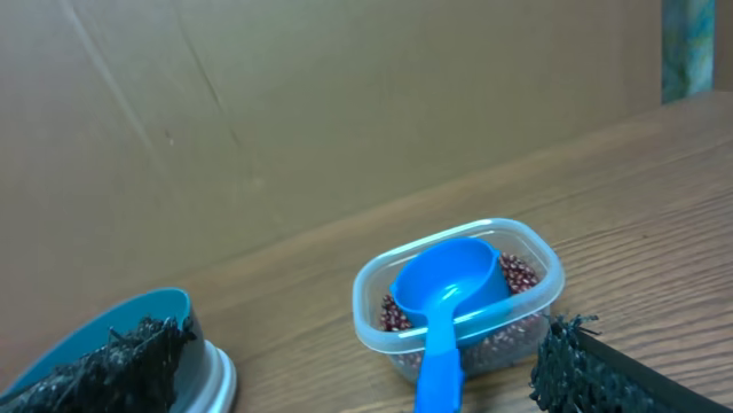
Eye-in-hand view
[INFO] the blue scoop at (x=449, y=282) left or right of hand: right
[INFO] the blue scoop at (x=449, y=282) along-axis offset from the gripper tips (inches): 8
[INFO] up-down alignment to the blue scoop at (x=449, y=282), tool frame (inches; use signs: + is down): 5
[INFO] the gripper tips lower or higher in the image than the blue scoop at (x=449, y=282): lower
